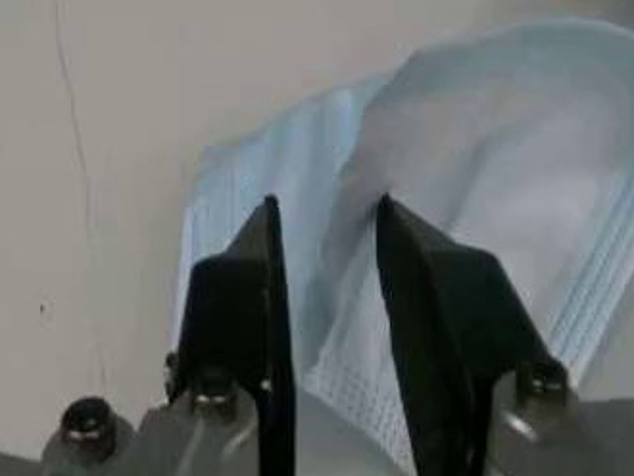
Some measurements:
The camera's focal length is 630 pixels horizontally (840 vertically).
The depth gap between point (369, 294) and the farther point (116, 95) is 6.5 centimeters.
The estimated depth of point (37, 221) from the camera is 20.9 centimeters.
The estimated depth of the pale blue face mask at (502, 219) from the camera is 16.9 centimeters.
